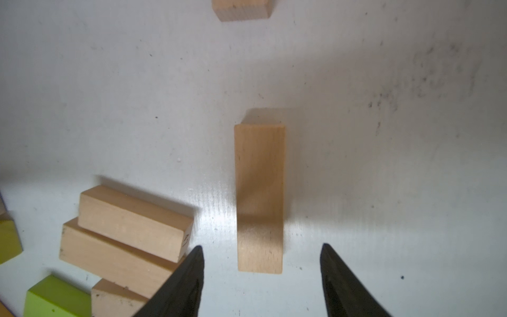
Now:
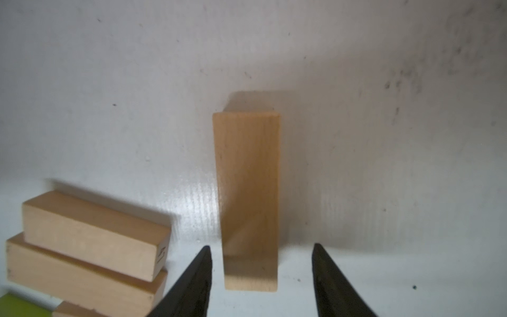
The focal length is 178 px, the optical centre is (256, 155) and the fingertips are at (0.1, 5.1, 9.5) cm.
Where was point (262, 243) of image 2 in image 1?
[270, 232]
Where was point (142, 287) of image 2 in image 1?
[168, 267]
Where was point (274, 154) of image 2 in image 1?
[281, 156]
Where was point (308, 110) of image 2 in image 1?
[307, 123]
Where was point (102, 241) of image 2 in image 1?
[140, 226]
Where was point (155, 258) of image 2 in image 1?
[181, 242]
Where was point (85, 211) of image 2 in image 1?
[126, 202]
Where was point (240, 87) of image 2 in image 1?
[254, 105]
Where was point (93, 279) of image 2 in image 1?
[129, 259]
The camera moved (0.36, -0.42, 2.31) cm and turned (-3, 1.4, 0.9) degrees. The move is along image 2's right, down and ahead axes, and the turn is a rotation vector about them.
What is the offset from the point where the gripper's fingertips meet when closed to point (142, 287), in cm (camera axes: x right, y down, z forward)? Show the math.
Same point in image 1: (168, 267)
Lens distortion: small
Without the rotation = (168, 267) rotated by (3, -1.4, -0.9) degrees = (167, 257)
Shift in y = 257 - 287 = -30 px
Pixels from centre = 257 - 155 = 102 px
Depth = (focal length · move down - pixels from centre · move ahead) / shift = (178 · (-0.42) - 102 · 2.31) / (-30) = (-74.76 - 235.62) / (-30) = -310.38 / (-30) = 10.3 cm
Right of the camera ≈ -6.6 cm
Down from the camera ≈ 7.1 cm
Offset = (right, down, depth) - fingertips = (-6.6, 7.1, 10.3) - (0.1, 5.1, 9.5) = (-6.7, 2.0, 0.8) cm
Between the fingers? no
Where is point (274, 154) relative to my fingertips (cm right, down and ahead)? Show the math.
Same point in image 1: (281, 156)
Lens distortion: small
Without the rotation = (281, 156) rotated by (3, -1.4, -0.9) degrees = (277, 146)
Shift in y = 146 - 154 = -8 px, too small to triangulate
Depth ≈ 7.5 cm
Right of the camera = (x - centre x) · depth / focal length = (274 - 256) · 7.5 / 178 = 0.8 cm
Down from the camera = (y - centre y) · depth / focal length = (154 - 155) · 7.5 / 178 = 0.0 cm
Offset = (right, down, depth) - fingertips = (0.8, 0.0, 7.5) - (0.1, 5.1, 9.5) = (0.7, -5.1, -2.0) cm
Between the fingers? no
